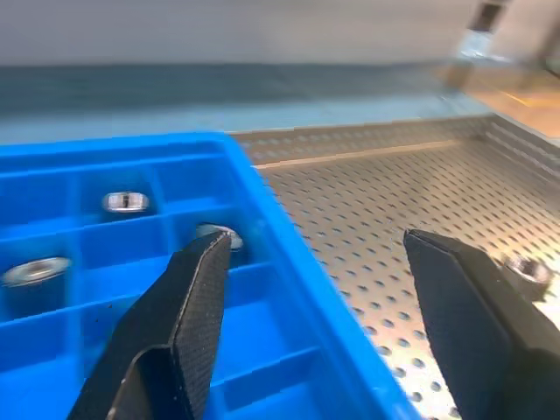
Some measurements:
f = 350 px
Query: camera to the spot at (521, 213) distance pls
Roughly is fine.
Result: 35 cm.
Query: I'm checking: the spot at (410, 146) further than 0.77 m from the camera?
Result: No.
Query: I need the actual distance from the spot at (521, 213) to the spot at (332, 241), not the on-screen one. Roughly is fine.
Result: 22 cm.
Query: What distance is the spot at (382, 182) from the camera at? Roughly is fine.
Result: 36 cm.
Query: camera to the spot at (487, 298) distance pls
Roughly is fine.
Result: 7 cm.
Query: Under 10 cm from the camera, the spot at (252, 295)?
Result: No.
